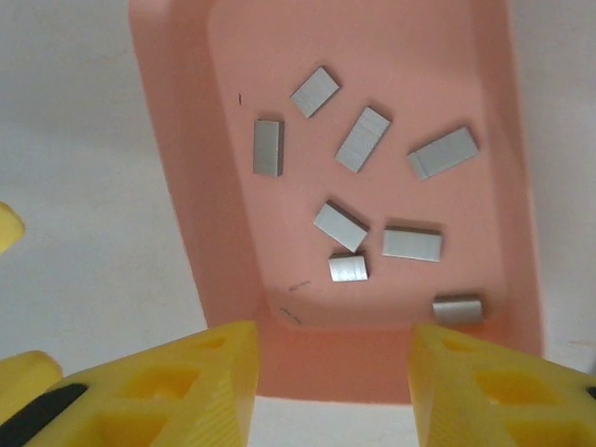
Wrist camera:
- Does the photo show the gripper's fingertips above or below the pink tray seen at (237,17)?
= below
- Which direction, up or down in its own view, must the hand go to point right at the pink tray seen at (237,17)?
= up
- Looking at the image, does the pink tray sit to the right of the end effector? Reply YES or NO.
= NO
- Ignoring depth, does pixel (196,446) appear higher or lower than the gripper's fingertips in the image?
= lower
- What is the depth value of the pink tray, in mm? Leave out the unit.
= 187
